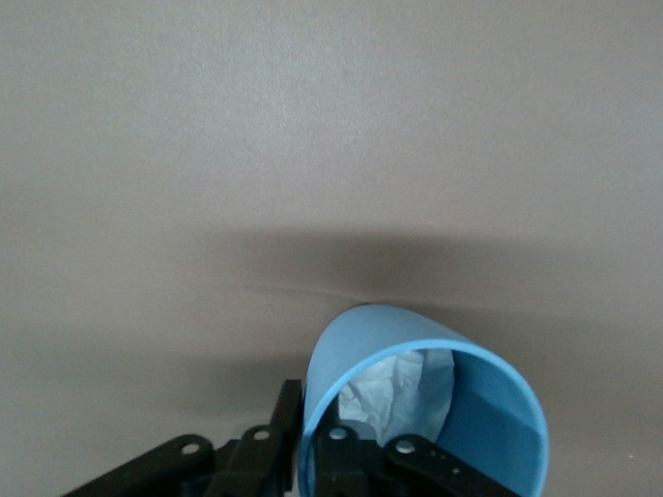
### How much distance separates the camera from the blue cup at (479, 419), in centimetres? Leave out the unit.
18.3

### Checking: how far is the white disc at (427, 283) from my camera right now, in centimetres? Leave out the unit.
no white disc in view

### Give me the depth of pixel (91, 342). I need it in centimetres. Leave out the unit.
22.7

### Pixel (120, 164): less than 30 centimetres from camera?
yep

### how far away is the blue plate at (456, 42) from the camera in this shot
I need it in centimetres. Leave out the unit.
not in frame

